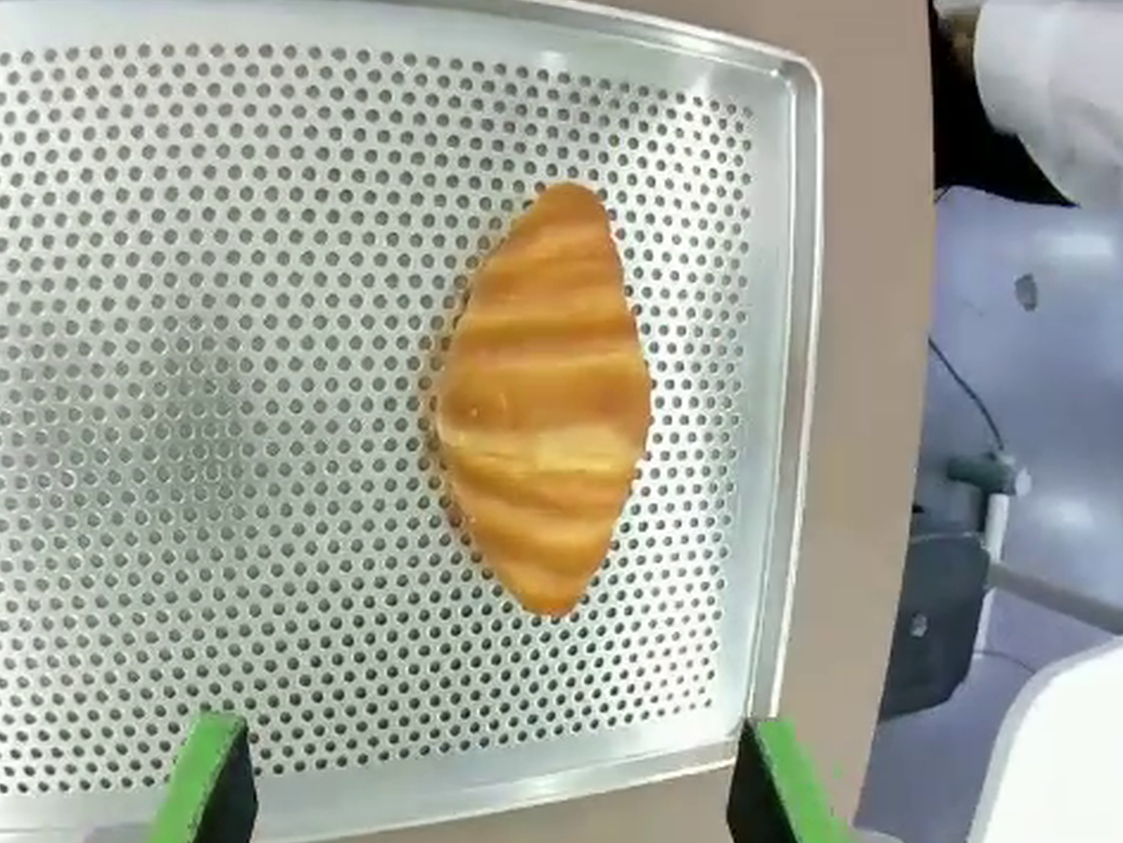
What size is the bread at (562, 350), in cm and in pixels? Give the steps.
Physical span: about 12.0 cm
Edges: (489, 563), (607, 222)
Span in the image = sqrt((607 - 489)^2 + (563 - 222)^2) = 361 px
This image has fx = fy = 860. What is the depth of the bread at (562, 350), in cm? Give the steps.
Distance = focal length * physical span / span in the image = 860 * 12.0 / 361 = 28.6 cm
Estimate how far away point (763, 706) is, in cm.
36.9
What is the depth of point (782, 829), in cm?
10.7
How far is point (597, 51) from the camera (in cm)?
28.7
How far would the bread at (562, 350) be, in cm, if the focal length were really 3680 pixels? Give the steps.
Distance = focal length * physical span / span in the image = 3680 * 12.0 / 361 = 122.3 cm
